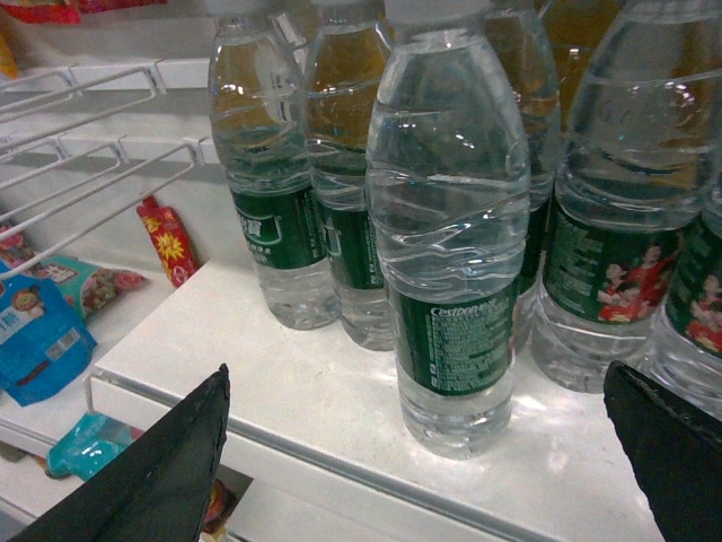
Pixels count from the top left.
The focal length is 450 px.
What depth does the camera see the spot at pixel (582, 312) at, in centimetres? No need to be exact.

Around 23 centimetres

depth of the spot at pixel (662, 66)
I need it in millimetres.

Around 165 millimetres

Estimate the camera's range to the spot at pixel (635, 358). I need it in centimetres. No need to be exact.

Around 24 centimetres

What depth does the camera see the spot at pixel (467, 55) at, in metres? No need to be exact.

Around 0.14 metres

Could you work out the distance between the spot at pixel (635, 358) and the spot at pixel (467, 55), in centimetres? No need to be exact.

Around 19 centimetres

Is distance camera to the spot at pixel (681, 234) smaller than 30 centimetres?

Yes

